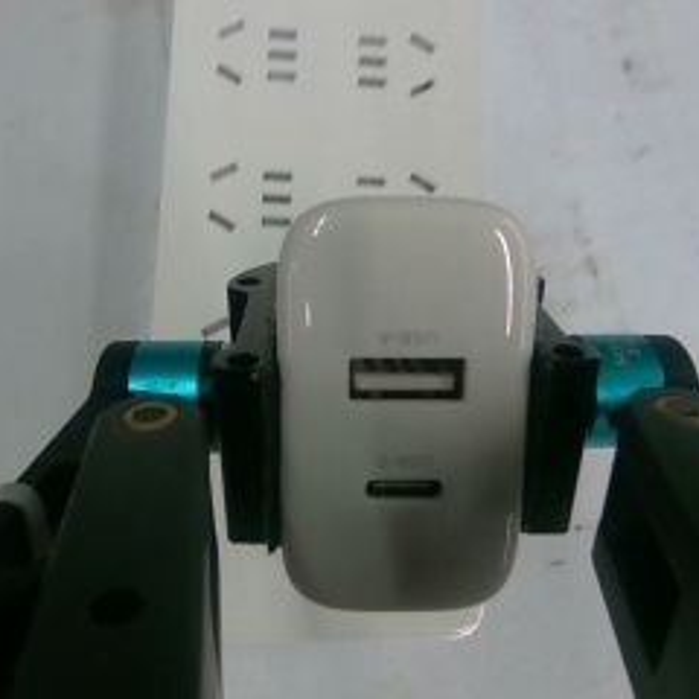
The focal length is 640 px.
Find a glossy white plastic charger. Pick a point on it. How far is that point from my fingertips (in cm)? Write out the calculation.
Where the fingertips would meet: at (378, 385), depth ≈ 11.2 cm
Glossy white plastic charger: at (406, 394), depth ≈ 8.6 cm
Forward = object depth − fingertip depth = 8.6 − 11.2 = -2.6 cm
Right of the fingertips ≈ 0.2 cm
Down from the fingertips ≈ 0.0 cm
Total distance = √(forward² + right² + down²) = √((-2.6)² + 0.2² + 0.0²) = 2.6 cm
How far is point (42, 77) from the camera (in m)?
0.200
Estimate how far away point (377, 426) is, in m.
0.087
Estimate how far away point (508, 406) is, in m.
0.086
